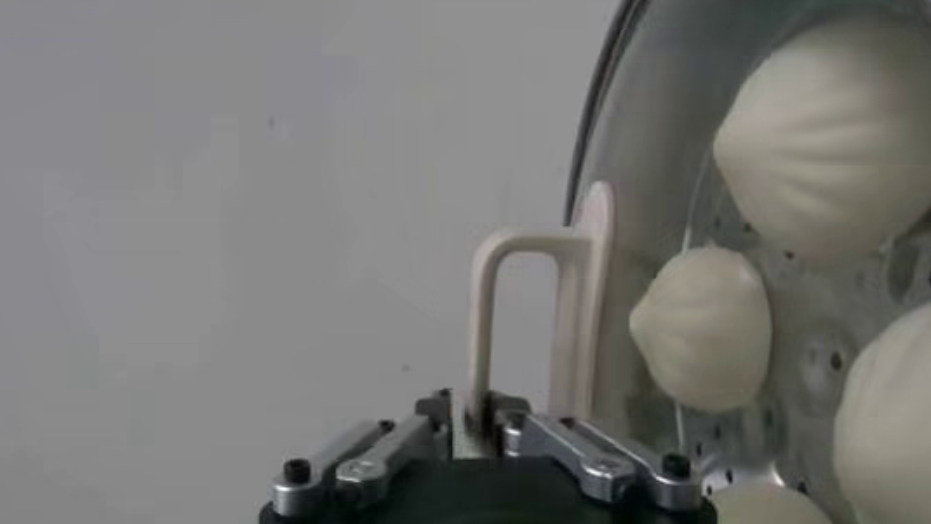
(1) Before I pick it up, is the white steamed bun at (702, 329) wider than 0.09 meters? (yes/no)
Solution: no
